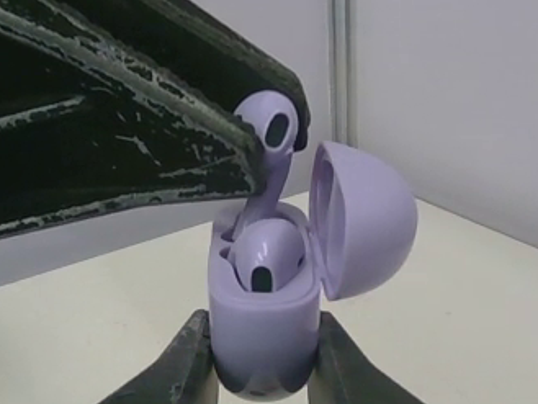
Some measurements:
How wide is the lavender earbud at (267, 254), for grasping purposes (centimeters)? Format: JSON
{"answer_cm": 1.3}

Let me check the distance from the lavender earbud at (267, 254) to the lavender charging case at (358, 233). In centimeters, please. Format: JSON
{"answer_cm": 1.6}

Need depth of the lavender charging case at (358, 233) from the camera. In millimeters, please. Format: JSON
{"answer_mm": 104}

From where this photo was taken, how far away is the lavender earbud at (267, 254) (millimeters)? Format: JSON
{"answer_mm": 110}

